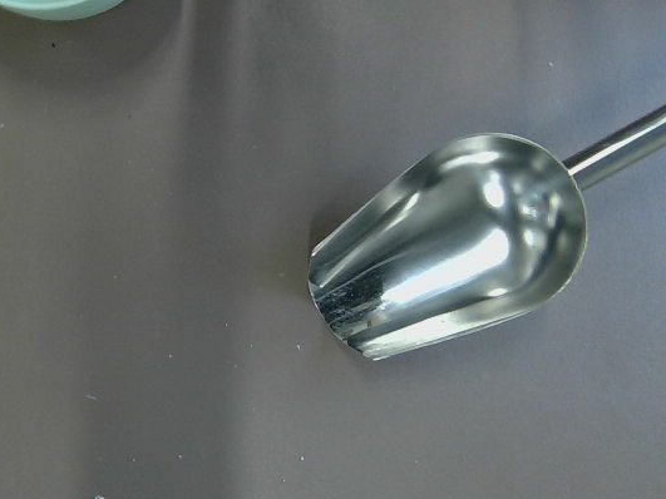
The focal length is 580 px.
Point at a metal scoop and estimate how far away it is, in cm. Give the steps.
Position in the image: (454, 243)
Edges: (467, 137), (525, 312)
Apparent size = sqrt((525 - 467)**2 + (312 - 137)**2) = 184 px
Actual size ~ 9.8 cm
Depth = focal length * actual size / apparent size = 580 * 9.8 / 184 = 30.9 cm
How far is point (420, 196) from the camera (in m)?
0.317
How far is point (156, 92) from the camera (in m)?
0.351
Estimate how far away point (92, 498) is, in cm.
33.4
